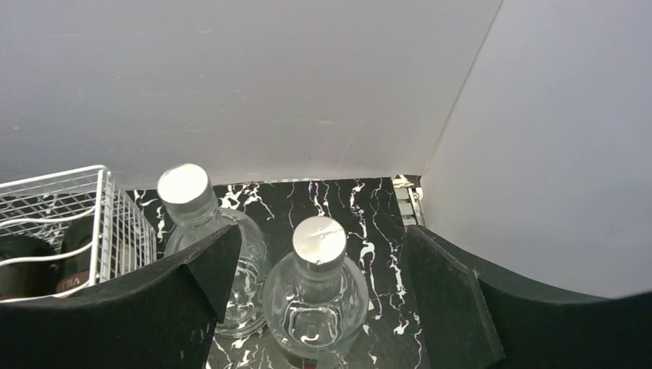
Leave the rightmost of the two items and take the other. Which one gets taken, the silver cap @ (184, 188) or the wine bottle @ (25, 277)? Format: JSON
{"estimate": "the wine bottle"}
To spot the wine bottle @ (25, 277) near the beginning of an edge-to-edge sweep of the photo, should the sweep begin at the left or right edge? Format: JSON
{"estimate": "left"}
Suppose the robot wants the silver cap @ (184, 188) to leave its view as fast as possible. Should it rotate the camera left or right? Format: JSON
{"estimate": "right"}
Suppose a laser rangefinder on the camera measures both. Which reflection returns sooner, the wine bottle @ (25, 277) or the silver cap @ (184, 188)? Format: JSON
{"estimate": "the silver cap"}
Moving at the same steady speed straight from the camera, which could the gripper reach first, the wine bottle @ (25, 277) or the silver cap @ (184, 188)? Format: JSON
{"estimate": "the silver cap"}
